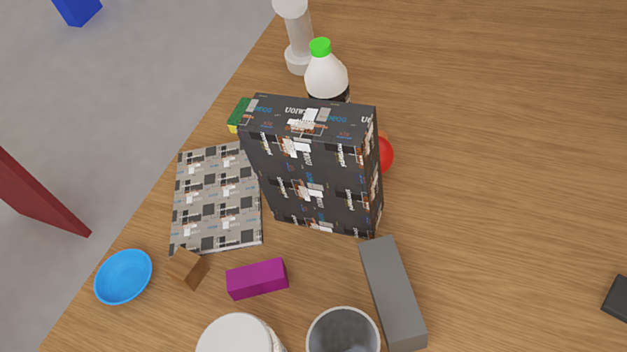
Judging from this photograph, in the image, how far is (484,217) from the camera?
0.665m

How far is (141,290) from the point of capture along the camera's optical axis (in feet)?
2.166

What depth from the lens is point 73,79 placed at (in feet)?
8.464

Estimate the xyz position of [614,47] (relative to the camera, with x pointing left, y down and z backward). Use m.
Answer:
(-0.529, -0.227, -0.821)

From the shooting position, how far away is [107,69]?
258.2 centimetres

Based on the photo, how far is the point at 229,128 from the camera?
2.754 feet

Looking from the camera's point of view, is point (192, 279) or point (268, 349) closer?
point (268, 349)

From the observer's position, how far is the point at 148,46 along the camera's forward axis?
2651 millimetres

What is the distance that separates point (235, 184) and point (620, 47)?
708mm

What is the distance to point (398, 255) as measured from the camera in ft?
1.945

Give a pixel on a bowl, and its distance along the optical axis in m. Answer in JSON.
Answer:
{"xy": [122, 276], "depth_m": 0.701}

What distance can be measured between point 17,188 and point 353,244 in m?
1.527

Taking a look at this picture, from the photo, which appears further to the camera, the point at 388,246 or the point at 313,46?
the point at 313,46

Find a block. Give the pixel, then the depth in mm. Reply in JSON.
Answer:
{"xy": [186, 268], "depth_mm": 650}

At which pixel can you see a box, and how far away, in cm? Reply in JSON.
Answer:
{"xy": [316, 161], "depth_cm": 55.6}

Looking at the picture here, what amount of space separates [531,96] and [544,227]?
256 mm

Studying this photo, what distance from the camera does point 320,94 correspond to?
27.52 inches

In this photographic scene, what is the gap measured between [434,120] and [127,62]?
2.250 metres

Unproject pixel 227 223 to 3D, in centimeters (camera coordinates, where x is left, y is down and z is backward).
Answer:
(13.1, 7.2, -71.7)

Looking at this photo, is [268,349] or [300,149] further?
[300,149]
